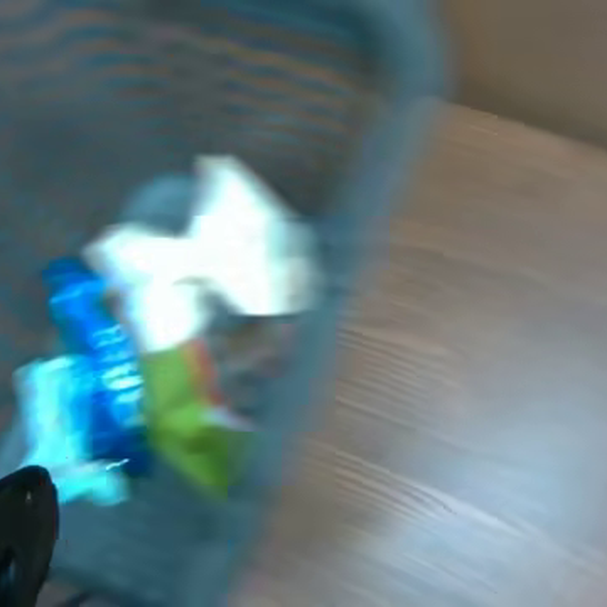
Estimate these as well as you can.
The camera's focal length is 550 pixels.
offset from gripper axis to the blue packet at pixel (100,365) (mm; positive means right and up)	(-193, -169)
